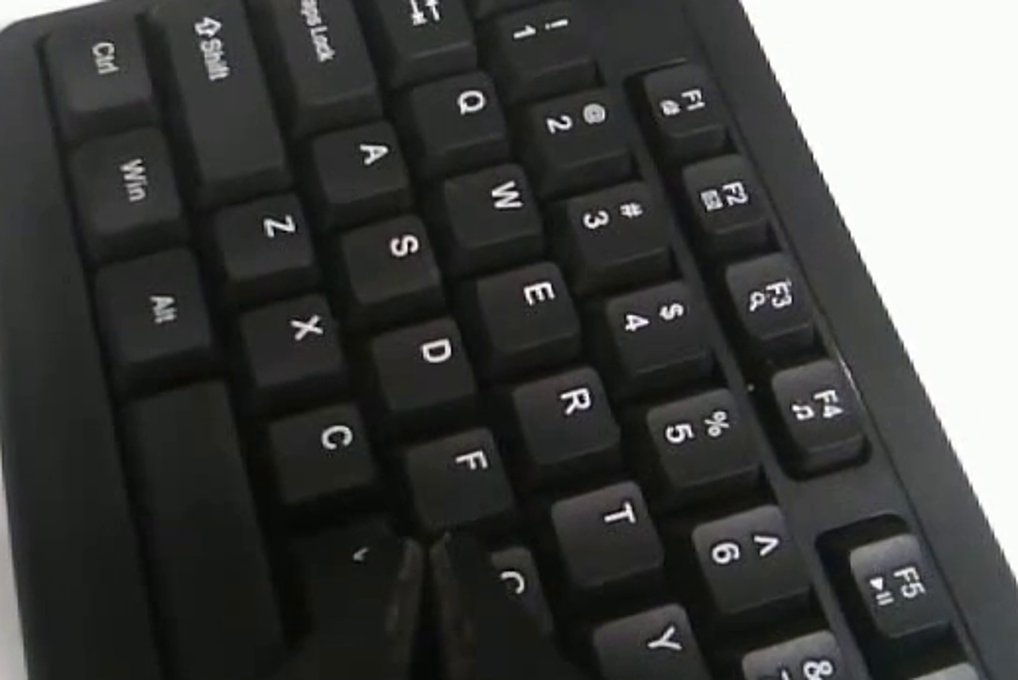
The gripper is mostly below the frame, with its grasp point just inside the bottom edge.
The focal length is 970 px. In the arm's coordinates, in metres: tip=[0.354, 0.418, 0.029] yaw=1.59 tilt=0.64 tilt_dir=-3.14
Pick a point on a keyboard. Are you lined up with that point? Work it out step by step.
Keyboard: at (377, 247)
Where the gripper would land if it went straight down: (419, 660)
Error right in the picture ≈ -0.008 m
Error up in the picture ≈ 0.064 m
Picture right, in the arm's axes = (cos(yaw), sin(yaw)) = (cos(1.59), sin(1.59)) = (-0.019, 1.000)
Picture up, in the arm's axes = (-sin(yaw), cos(yaw)) = (-1.000, -0.019)
Move = error right × picture right + error up × picture up = -0.008 × (-0.019, 1.000) + 0.064 × (-1.000, -0.019) = (-0.064, -0.009) m
Goal = tip + move = (0.354, 0.418) + (-0.064, -0.009) = (0.290, 0.409) m
Length of the move = √((-0.064)² + (-0.009)²) = 0.065 m
Lined up (within 0.02 m)? 0.065 ≥ 0.02, so no
